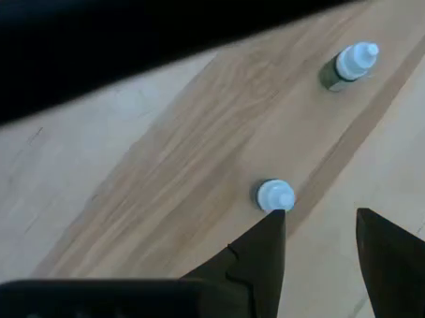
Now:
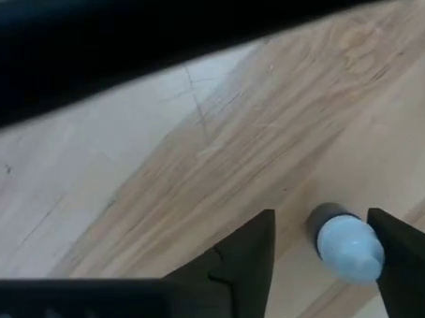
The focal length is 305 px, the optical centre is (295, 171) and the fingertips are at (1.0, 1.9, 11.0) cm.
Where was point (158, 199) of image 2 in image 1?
[130, 190]
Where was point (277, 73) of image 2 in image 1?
[207, 97]
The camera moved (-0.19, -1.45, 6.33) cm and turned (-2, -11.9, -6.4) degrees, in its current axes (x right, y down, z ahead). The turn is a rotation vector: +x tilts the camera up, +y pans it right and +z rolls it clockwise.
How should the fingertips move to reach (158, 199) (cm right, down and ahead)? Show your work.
Match in image 1: (130, 190)
Lens distortion: small
With the camera's turn undone = (130, 190) rotated by (2, 11.9, 6.4) degrees = (204, 165)
Parallax in x = 204 - 158 = 46 px
Pixels from centre = 204 - 295 = -91 px
Depth = (focal length * move right - pixels from centre * move ahead) / parallax = (305 * (-0.19) - (-91) * 6.33) / 46 = (-57.95 - (-576.03)) / 46 = 518.08 / 46 = 11.3 cm
Right of the camera = (x - centre x) * depth / focal length = (158 - 295) * 11.3 / 305 = -5.1 cm
Down from the camera = (y - centre y) * depth / focal length = (199 - 171) * 11.3 / 305 = 1.0 cm
Offset = (right, down, depth) - fingertips = (-5.1, 1.0, 11.3) - (1.0, 1.9, 11.0) = (-6.1, -0.9, 0.3) cm
Between the fingers? no
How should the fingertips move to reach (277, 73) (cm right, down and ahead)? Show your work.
Match in image 1: (207, 97)
Lens distortion: small
With the camera's turn undone = (207, 97) rotated by (2, 11.9, 6.4) degrees = (281, 83)
Parallax in y = 83 - 73 = 10 px
Pixels from centre = 83 - 171 = -88 px
Depth = (focal length * move down - pixels from centre * move ahead) / parallax = (305 * (-1.45) - (-88) * 6.33) / 10 = (-442.25 - (-557.04)) / 10 = 114.79 / 10 = 11.5 cm
Right of the camera = (x - centre x) * depth / focal length = (277 - 295) * 11.5 / 305 = -0.7 cm
Down from the camera = (y - centre y) * depth / focal length = (73 - 171) * 11.5 / 305 = -3.7 cm
Offset = (right, down, depth) - fingertips = (-0.7, -3.7, 11.5) - (1.0, 1.9, 11.0) = (-1.7, -5.6, 0.5) cm
Between the fingers? no
